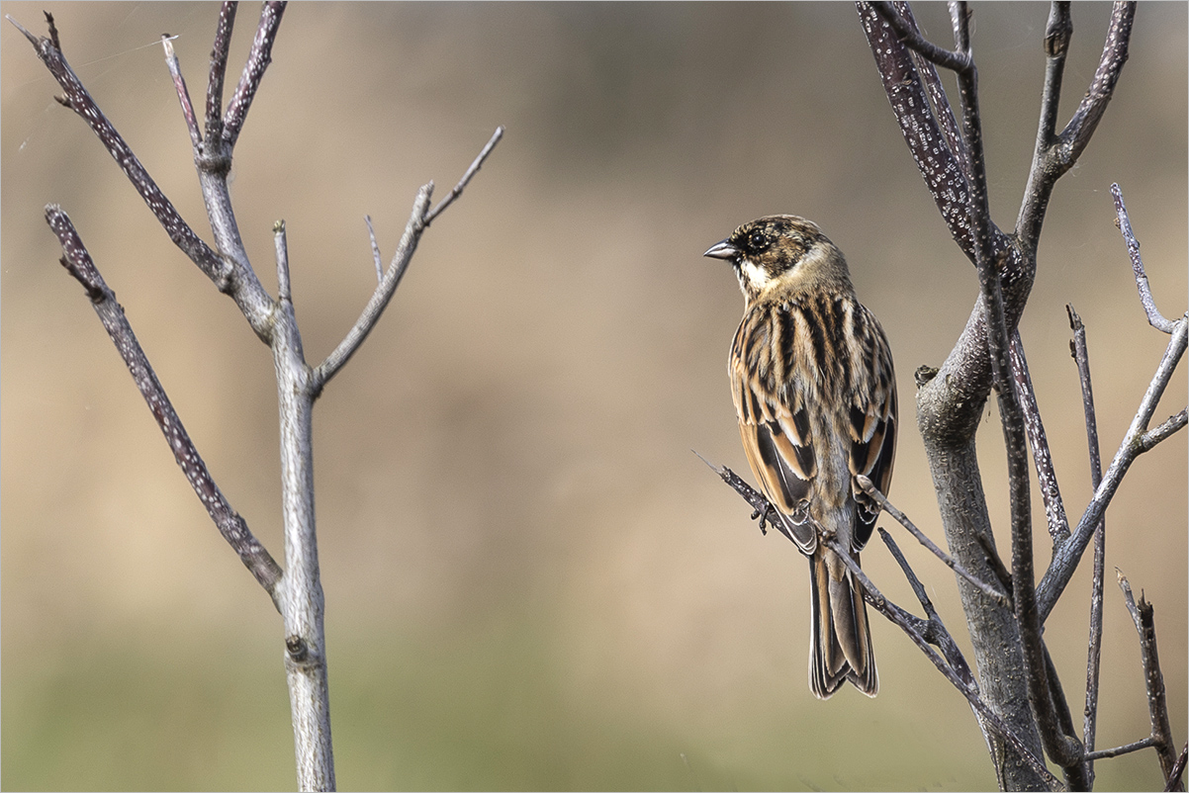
I'm curious how wide the small bird at pixel (816, 418) is. (Unit: cm) Round it. Leave out the unit.
5
Depth to the small bird at pixel (816, 418), please. (Unit: cm) Round it. Leave out the unit.
40
Estimate the physical length of the small bird at pixel (816, 418) from the picture. (Unit: cm) Round it. Leave out the unit.
14
